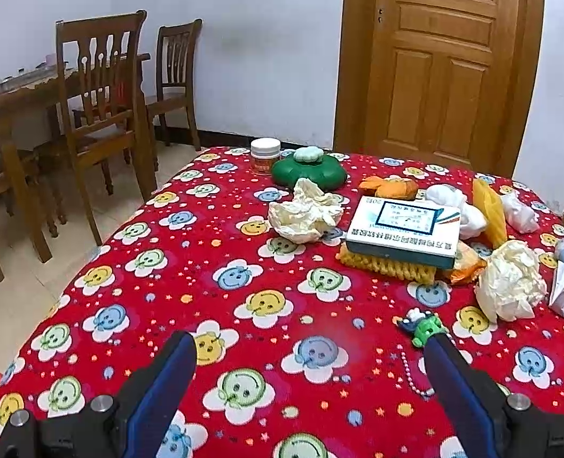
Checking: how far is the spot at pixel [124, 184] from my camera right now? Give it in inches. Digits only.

71.4

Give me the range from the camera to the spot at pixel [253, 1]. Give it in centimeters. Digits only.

157.2

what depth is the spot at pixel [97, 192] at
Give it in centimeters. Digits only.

175.2

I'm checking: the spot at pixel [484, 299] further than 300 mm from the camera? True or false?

False

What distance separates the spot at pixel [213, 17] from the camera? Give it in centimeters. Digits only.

174.0

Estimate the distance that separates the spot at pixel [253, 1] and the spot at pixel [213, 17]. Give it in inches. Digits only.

12.5

